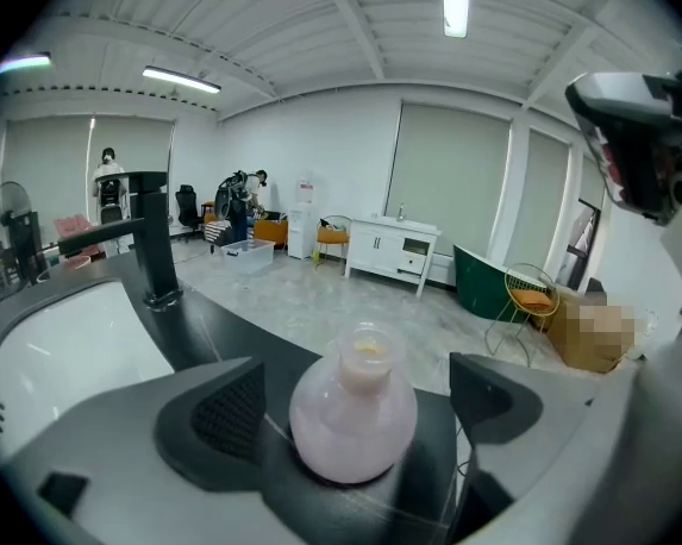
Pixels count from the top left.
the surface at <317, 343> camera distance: 3.9 feet
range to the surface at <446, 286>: 7.5 feet
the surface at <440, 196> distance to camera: 6.8 feet
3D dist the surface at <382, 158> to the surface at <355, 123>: 2.3 feet
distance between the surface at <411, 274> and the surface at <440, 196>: 3.8 feet
